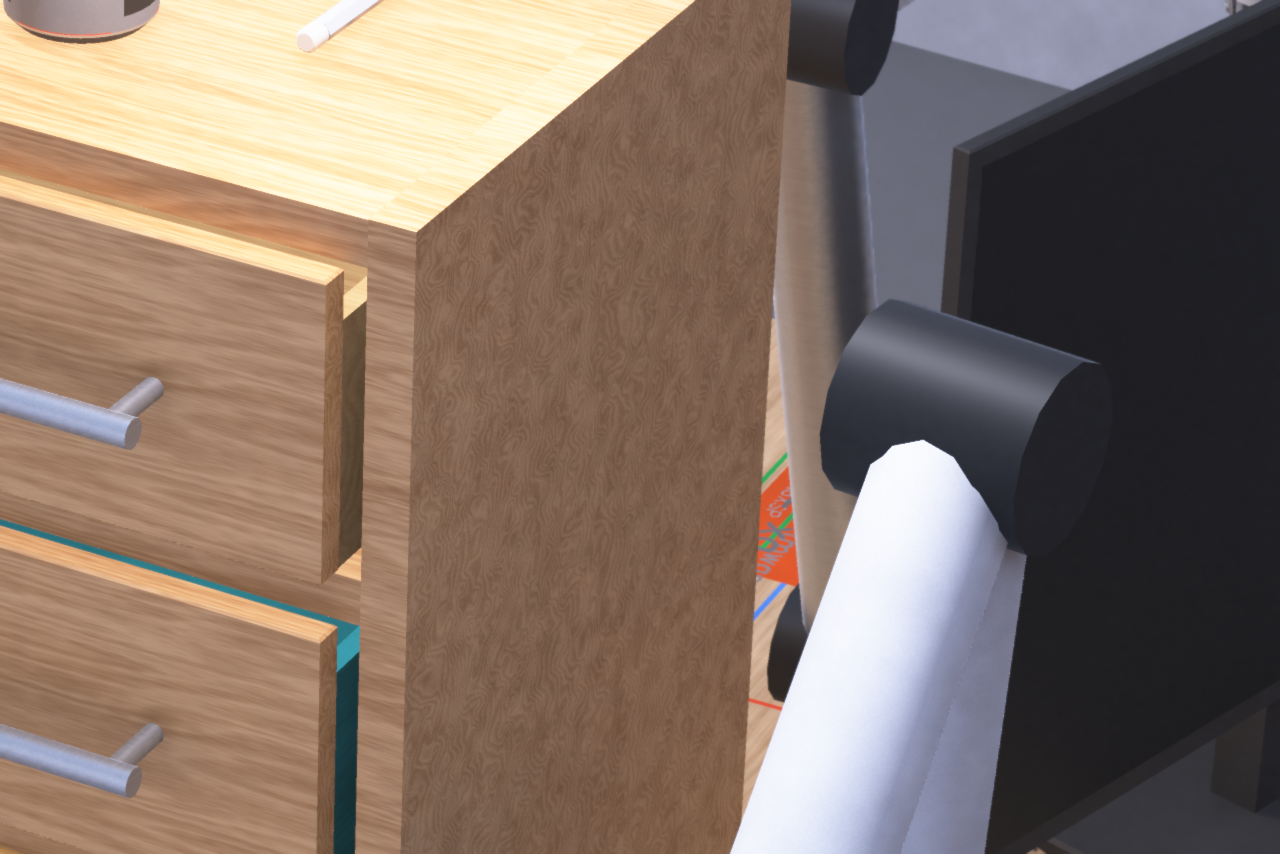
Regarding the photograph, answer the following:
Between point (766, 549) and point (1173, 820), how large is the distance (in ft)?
0.98

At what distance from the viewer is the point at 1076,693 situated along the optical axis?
92.62 inches

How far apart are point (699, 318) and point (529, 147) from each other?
0.19 metres

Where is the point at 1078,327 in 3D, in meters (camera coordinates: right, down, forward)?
(0.174, -0.040, 2.250)

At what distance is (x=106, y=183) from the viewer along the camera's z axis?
6.066 ft

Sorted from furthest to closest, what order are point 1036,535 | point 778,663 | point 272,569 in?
point 778,663 > point 272,569 > point 1036,535

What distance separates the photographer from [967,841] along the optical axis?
1813 mm

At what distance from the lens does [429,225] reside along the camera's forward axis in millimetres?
1808

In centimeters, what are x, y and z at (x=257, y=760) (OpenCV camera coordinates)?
(-12.9, 11.2, 191.1)

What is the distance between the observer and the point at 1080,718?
236.2 cm

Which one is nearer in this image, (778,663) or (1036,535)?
(1036,535)

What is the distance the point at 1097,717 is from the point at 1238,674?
0.340 feet

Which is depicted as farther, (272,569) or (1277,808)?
(1277,808)

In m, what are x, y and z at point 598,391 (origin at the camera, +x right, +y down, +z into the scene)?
(-0.014, -0.012, 1.971)

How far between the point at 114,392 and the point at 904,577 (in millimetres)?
297

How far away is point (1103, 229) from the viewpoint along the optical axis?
2.24m

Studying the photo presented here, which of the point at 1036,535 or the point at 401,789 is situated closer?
the point at 1036,535

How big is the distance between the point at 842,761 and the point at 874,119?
124.65 inches

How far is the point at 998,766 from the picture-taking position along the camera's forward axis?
232.7 centimetres

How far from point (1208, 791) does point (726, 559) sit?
1.589 ft

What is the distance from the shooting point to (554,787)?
79.83 inches

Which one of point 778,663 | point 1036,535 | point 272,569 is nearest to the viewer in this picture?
point 1036,535

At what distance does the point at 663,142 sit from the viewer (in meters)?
1.97
